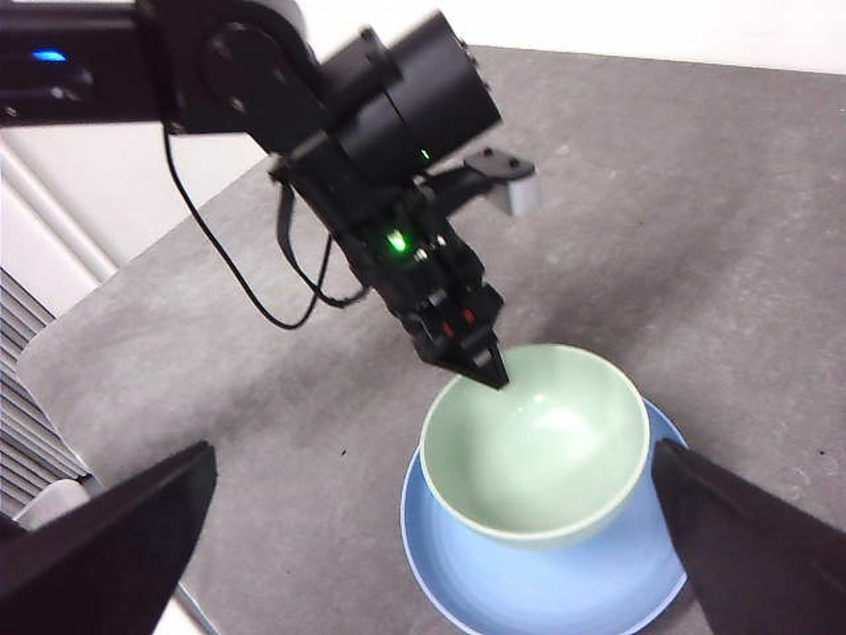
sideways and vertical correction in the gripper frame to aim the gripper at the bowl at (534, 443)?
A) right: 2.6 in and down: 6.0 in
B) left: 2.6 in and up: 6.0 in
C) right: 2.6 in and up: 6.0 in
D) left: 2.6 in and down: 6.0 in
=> A
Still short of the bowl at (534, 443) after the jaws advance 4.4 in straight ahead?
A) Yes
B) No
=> A
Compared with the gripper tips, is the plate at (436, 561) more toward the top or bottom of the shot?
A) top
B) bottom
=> B
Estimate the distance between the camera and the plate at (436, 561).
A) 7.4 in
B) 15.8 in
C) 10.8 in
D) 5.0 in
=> B
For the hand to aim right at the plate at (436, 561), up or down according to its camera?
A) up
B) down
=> B
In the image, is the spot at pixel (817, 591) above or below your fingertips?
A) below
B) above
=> A
